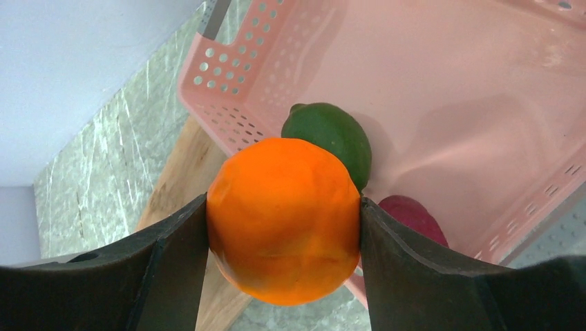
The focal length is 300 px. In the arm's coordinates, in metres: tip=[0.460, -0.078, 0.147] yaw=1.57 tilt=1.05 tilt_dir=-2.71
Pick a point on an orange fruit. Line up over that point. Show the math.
Orange fruit: at (280, 186)
Going straight down, the gripper lands at: (286, 201)
Gap right in the image ≈ 0.017 m
Gap up in the image ≈ 0.008 m
Image right, in the arm's axes = (cos(yaw), sin(yaw)) = (cos(1.57), sin(1.57)) = (0.001, 1.000)
Image up, in the arm's axes = (-sin(yaw), cos(yaw)) = (-1.000, 0.001)
Move = gap right × image right + gap up × image up = 0.017 × (0.001, 1.000) + 0.008 × (-1.000, 0.001) = (-0.008, 0.017) m
New position = tip + move = (0.460, -0.078) + (-0.008, 0.017) = (0.452, -0.061) m
Length of the move = √((-0.008)² + 0.017²) = 0.019 m
Lined up before moving (within 0.02 m)? 0.019 < 0.02, so yes
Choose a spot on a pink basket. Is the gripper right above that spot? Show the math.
Pink basket: at (207, 76)
Going straight down, the gripper lands at: (286, 201)
Gap right in the image ≈ -0.152 m
Gap up in the image ≈ 0.111 m
Image right, in the arm's axes = (cos(yaw), sin(yaw)) = (cos(1.57), sin(1.57)) = (0.001, 1.000)
Image up, in the arm's axes = (-sin(yaw), cos(yaw)) = (-1.000, 0.001)
Move = gap right × image right + gap up × image up = -0.152 × (0.001, 1.000) + 0.111 × (-1.000, 0.001) = (-0.111, -0.152) m
New position = tip + move = (0.460, -0.078) + (-0.111, -0.152) = (0.349, -0.230) m
Length of the move = √((-0.111)² + (-0.152)²) = 0.188 m
Lined up (within 0.02 m)? 0.188 ≥ 0.02, so no
